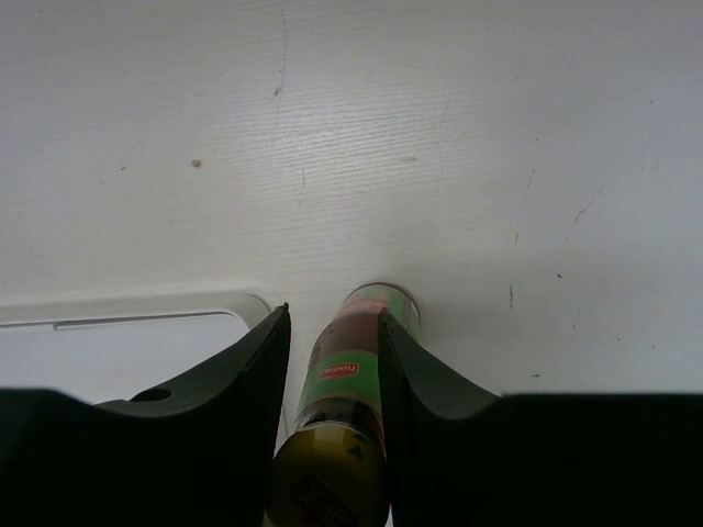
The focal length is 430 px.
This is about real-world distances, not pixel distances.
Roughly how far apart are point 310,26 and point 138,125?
0.444 feet

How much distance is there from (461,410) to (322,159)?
0.238 m

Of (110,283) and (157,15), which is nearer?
(157,15)

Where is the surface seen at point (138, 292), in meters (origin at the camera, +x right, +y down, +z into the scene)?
(-0.156, 0.017, 0.314)

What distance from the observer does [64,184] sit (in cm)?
31.0

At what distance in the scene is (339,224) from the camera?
0.288 meters

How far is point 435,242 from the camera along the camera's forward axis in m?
0.281

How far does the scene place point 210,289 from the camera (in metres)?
0.307

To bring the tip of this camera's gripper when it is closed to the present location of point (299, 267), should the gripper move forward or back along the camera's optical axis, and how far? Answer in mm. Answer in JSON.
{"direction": "forward", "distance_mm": 146}

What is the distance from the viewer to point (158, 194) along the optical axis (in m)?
0.301

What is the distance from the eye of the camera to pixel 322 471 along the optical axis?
10.4cm

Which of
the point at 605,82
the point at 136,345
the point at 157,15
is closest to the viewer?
the point at 605,82

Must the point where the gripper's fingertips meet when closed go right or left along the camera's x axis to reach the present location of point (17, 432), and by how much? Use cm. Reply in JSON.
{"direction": "left", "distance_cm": 2.0}

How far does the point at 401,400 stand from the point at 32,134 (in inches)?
13.84

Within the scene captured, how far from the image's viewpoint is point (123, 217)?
1.009ft

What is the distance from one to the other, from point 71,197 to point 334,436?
0.983ft

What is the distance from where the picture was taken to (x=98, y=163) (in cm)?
30.4

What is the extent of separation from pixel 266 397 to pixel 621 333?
255 mm

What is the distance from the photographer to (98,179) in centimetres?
30.6

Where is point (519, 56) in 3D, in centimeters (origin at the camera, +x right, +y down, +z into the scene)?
(10.1, -12.9, 25.8)

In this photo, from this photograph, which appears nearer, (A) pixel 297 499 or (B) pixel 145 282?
(A) pixel 297 499

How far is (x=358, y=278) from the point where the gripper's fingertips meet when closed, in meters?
0.143

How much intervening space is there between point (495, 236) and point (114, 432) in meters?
0.261

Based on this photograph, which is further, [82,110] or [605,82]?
[82,110]

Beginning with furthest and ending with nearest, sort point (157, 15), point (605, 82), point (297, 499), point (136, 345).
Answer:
1. point (136, 345)
2. point (157, 15)
3. point (605, 82)
4. point (297, 499)

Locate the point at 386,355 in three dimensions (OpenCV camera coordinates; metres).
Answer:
(0.009, 0.022, 0.114)

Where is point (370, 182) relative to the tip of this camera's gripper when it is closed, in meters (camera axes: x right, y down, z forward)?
(0.019, -0.073, 0.131)
